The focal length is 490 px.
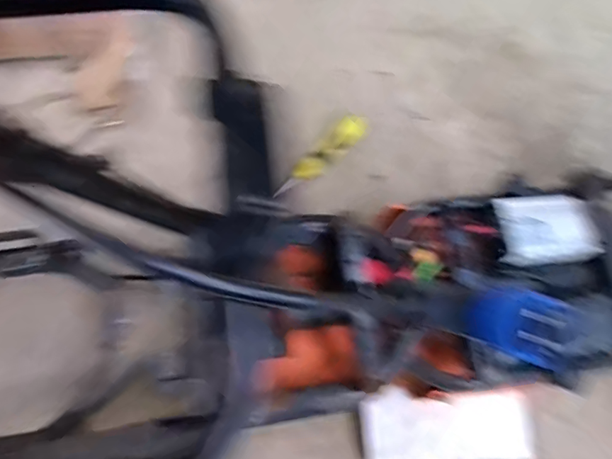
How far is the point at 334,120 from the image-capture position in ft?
2.321

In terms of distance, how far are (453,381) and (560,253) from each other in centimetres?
18.2

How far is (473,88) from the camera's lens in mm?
718

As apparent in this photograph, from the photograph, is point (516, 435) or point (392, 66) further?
point (392, 66)

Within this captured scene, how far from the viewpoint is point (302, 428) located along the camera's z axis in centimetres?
58.3

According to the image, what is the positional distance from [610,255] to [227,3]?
0.599 metres

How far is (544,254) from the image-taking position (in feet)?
1.733

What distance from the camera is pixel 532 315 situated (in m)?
0.202

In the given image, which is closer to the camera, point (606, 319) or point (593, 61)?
point (606, 319)

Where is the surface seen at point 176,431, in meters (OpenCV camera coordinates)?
(-0.106, 0.165, 0.402)

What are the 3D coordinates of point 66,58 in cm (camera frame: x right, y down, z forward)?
(-34.3, -24.6, 70.6)

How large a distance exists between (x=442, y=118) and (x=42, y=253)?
0.546 m

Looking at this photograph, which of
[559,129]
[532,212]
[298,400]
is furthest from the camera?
[559,129]

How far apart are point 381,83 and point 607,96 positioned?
1.064 feet

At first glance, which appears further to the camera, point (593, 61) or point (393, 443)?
point (593, 61)

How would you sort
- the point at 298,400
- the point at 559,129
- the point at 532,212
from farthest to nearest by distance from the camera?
the point at 559,129, the point at 532,212, the point at 298,400

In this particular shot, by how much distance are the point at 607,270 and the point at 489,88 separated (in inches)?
12.35

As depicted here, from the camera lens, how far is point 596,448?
0.564 meters

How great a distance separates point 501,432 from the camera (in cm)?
54.8

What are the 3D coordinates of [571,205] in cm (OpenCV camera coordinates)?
(30.5, -2.7, 55.5)

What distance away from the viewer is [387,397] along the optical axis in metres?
0.555

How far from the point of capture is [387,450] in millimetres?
549

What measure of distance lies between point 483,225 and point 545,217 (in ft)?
0.227
